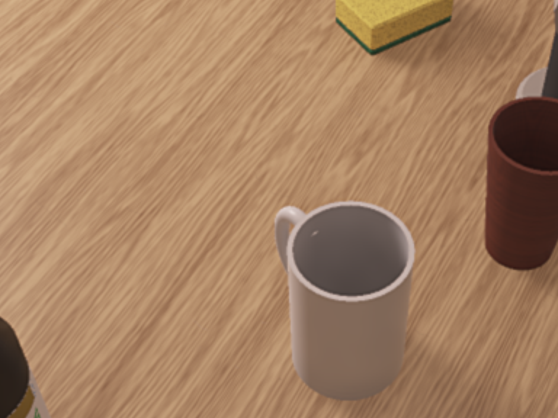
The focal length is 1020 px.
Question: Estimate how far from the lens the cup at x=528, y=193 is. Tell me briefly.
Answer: Maybe 634 millimeters.

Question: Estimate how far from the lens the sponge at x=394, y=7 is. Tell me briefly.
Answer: Maybe 848 millimeters.

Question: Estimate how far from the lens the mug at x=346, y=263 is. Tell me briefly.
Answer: Maybe 650 millimeters.

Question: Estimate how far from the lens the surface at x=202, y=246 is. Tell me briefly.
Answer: Maybe 730 millimeters.

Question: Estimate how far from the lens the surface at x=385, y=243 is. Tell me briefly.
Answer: Maybe 621 millimeters.

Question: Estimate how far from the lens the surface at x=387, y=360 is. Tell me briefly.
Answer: Maybe 622 millimeters.

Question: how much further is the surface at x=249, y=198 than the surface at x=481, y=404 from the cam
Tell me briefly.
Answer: 120 millimeters, approximately.

